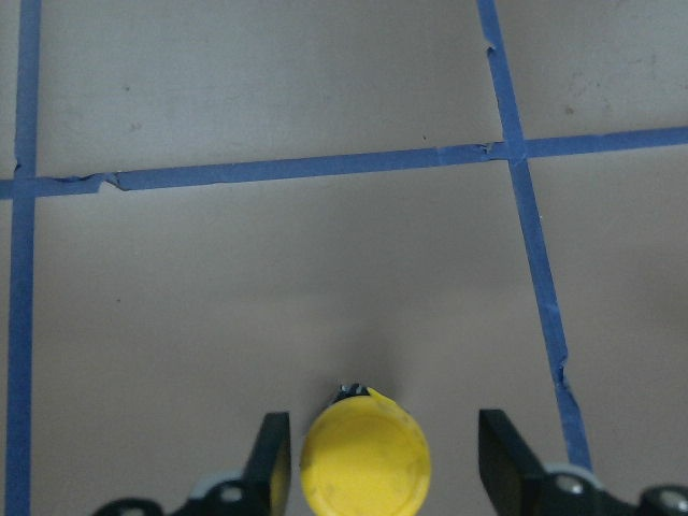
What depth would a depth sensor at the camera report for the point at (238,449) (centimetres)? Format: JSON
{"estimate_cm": 21.6}
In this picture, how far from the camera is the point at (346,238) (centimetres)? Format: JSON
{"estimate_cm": 24.0}
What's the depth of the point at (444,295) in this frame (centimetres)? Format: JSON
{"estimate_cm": 23.6}
